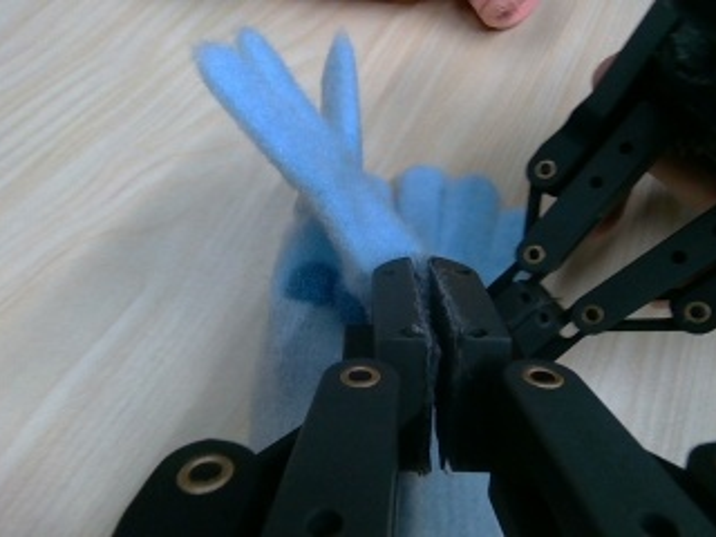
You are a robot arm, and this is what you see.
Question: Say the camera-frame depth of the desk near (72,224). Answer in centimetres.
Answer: ~16.5 centimetres

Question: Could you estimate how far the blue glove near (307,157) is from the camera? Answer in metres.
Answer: ~0.120 metres

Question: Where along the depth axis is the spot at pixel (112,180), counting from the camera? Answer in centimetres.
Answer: ~17.5 centimetres

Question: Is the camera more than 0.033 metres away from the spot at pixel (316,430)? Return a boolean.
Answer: true

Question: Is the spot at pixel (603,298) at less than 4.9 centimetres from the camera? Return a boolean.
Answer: false

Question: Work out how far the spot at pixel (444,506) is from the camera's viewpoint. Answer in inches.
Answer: ~5.2 inches

